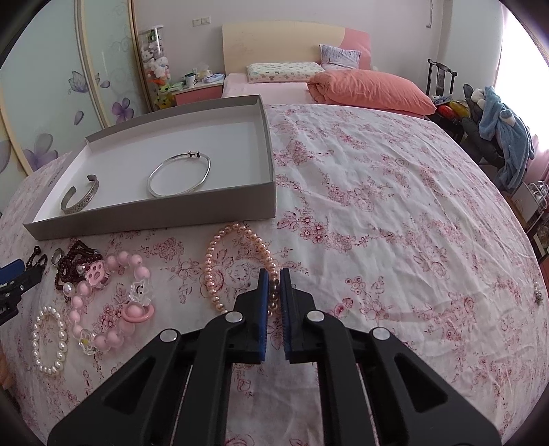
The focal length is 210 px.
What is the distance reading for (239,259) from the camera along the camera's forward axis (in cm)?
13.7

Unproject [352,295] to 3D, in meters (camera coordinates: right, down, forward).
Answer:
(0.049, 0.045, 0.119)

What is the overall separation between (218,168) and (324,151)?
0.379ft

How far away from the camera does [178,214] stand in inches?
5.57

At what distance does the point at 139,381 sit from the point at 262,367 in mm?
67

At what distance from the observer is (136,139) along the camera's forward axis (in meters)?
0.26

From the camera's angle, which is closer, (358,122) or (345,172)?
(345,172)

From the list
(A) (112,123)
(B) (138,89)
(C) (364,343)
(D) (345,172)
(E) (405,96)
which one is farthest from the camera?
(B) (138,89)

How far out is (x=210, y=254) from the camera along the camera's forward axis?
0.14 metres

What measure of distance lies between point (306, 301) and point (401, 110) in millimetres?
1233

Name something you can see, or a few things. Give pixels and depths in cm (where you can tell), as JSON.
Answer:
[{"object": "thin silver bangle", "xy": [179, 174]}, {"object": "pink pearl bracelet", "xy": [236, 264]}, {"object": "orange duvet", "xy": [370, 91], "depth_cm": 84.1}, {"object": "white pearl bracelet", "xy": [49, 340]}, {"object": "wide silver cuff", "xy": [79, 199]}, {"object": "pink bead bracelet", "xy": [113, 302]}]

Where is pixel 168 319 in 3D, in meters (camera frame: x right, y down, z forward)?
(-0.065, 0.059, 0.109)

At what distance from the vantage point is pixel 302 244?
0.14 m

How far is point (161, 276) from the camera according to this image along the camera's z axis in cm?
12.8

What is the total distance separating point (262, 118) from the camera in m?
0.23

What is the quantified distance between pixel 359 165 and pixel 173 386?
227 millimetres

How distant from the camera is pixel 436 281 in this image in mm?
119

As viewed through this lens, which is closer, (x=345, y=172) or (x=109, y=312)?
(x=109, y=312)
